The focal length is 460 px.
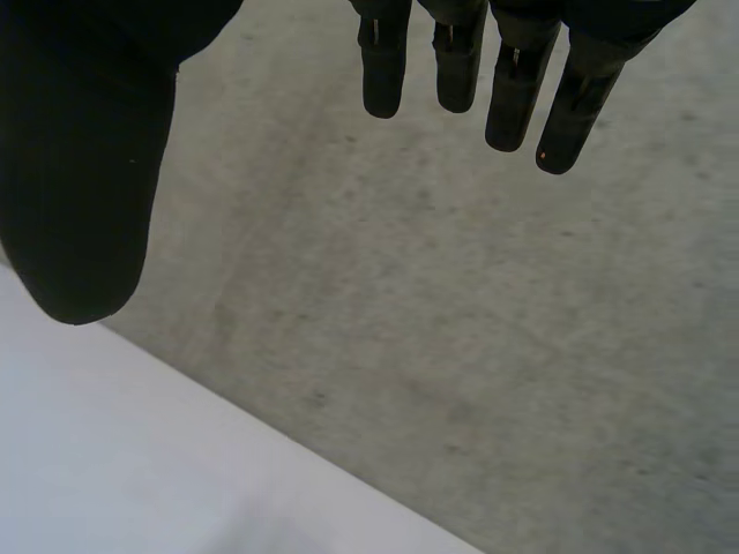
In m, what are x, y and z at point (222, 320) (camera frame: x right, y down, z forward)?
(-0.214, 0.070, 0.679)

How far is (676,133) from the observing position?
595mm

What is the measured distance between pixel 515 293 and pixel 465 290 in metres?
0.07

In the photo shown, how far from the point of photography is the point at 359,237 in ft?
2.14

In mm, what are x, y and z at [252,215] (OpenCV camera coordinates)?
(-167, -85, 670)

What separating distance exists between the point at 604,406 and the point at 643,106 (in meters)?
0.41

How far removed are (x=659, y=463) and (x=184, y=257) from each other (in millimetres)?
732

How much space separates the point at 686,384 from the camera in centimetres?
60.4

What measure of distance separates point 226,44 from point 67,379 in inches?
19.86

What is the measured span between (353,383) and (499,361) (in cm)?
20.8

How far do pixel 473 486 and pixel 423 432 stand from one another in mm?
104

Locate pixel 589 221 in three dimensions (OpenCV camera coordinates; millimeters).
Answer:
(302, -71, 612)

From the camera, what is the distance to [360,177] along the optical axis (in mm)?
648

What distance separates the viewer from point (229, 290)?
67.7cm

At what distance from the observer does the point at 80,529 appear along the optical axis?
0.36 meters

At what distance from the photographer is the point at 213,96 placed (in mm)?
672

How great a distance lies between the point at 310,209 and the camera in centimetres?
65.9

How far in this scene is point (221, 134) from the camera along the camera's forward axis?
0.67 metres
